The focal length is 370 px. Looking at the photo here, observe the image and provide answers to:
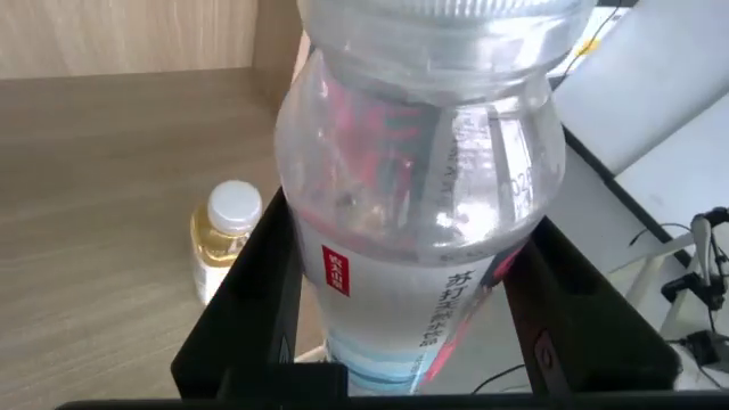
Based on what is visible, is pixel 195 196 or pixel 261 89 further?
pixel 261 89

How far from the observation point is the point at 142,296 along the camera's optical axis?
0.40m

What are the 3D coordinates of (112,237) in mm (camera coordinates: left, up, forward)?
(288, -37, 422)

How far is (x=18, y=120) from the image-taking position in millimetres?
472

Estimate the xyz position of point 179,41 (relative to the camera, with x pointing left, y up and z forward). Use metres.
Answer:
(0.273, 0.244, 0.547)

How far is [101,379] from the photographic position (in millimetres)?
343

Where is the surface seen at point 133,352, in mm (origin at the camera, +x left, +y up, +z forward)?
(227, -147, 364)

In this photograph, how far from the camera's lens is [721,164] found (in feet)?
6.30

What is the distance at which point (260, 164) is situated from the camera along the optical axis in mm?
555

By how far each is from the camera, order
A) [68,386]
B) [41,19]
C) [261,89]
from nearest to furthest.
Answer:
[68,386], [41,19], [261,89]

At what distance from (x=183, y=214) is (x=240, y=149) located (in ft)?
0.46

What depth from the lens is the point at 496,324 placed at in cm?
146.0

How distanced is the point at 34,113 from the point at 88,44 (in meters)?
0.12

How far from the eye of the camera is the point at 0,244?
1.254 feet

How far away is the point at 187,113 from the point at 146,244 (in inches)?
9.24

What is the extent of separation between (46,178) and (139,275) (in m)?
0.17

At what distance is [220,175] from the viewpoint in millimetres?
519

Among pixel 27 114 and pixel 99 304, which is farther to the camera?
pixel 27 114

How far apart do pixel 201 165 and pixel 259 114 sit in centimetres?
14.7

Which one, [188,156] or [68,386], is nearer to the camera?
[68,386]

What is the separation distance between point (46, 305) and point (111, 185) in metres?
0.16

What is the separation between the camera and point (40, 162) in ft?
1.47

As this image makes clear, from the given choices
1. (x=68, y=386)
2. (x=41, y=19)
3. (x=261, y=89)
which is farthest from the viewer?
(x=261, y=89)
